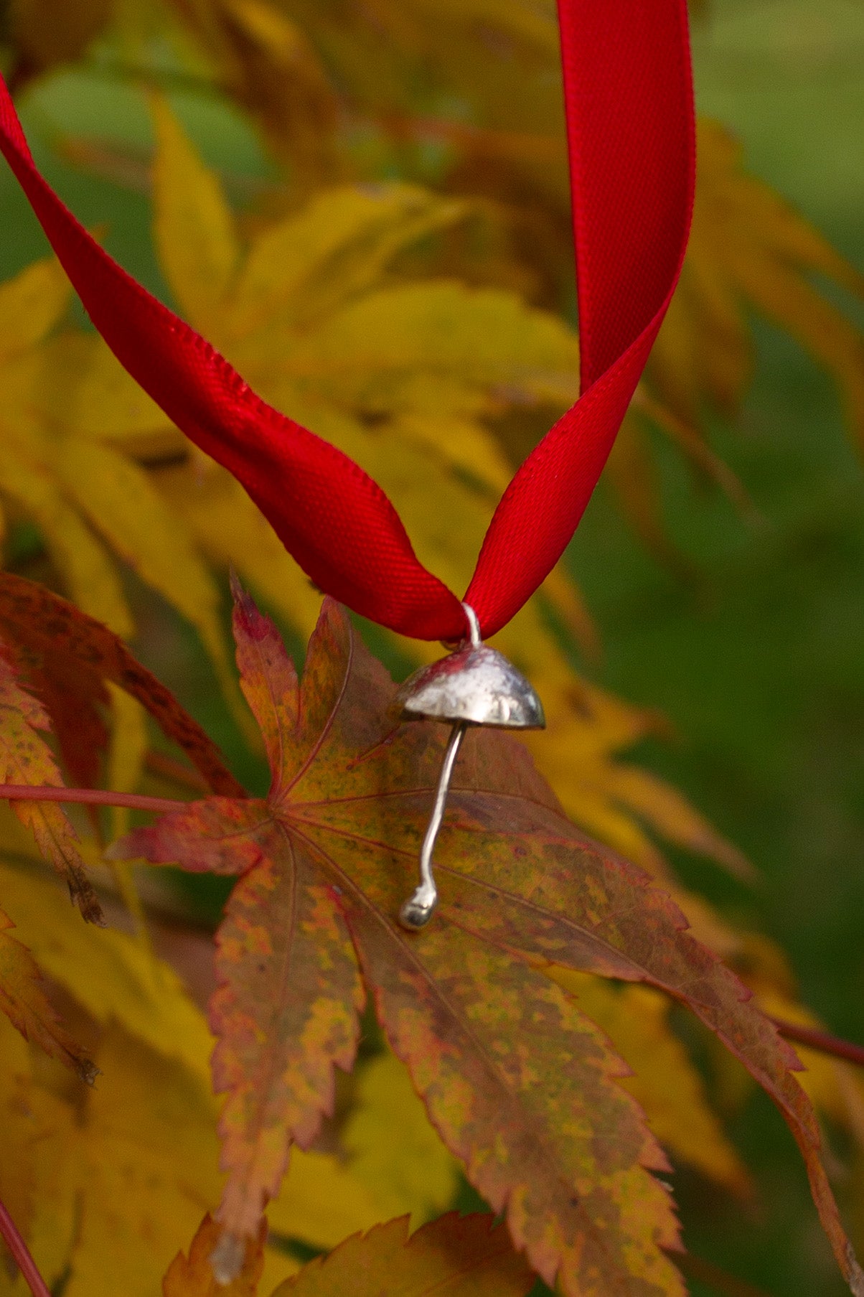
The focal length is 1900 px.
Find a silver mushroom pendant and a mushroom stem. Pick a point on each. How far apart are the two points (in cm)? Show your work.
Silver mushroom pendant: pixel (463, 707), depth ≈ 17.4 cm
Mushroom stem: pixel (425, 887), depth ≈ 17.5 cm
Gap across the image ≈ 1.7 cm
Depth gap = 17.5 − 17.4 = 0.1 cm
Distance = √(gap across the image² + depth gap²) = √(1.7² + 0.1²) = 1.7 cm
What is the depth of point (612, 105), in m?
0.21
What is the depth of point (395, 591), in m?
0.19
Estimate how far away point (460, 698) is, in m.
0.17
